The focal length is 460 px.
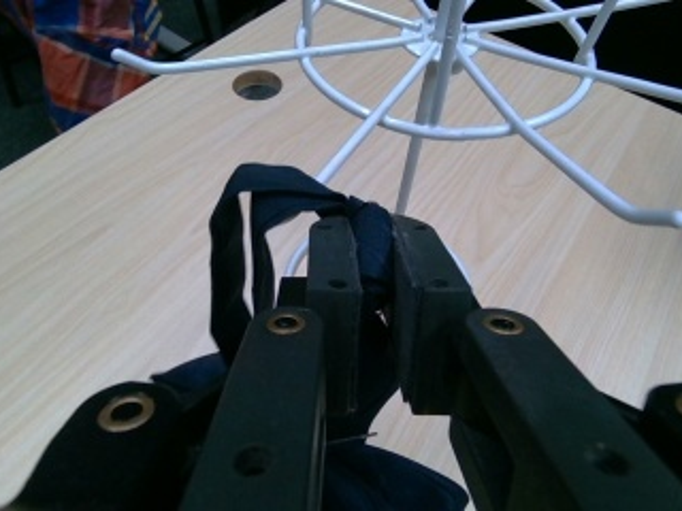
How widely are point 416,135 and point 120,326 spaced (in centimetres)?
25.7

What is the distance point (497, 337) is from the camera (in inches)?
2.86

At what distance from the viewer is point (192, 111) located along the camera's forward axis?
434mm

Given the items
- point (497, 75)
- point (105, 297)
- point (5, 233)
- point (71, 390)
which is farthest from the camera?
point (497, 75)

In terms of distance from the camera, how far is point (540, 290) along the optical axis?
346 millimetres

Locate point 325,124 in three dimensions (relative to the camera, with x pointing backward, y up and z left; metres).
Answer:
(-0.434, 0.123, 0.015)

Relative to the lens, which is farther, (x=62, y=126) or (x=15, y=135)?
(x=15, y=135)

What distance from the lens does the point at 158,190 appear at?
14.85 inches

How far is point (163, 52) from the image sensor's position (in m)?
1.39

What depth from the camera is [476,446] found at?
75 millimetres

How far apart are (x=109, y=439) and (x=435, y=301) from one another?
5.4 centimetres

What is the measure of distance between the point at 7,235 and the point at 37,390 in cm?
13.3

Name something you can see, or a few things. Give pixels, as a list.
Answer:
- dark blue cloth strap (280,216)

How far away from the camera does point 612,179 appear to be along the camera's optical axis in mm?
417

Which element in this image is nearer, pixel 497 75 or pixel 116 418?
pixel 116 418

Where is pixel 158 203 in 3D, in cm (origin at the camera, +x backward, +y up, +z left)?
(-37.0, 4.2, 14.6)

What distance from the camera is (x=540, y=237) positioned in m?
0.37

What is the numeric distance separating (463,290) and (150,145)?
389 millimetres
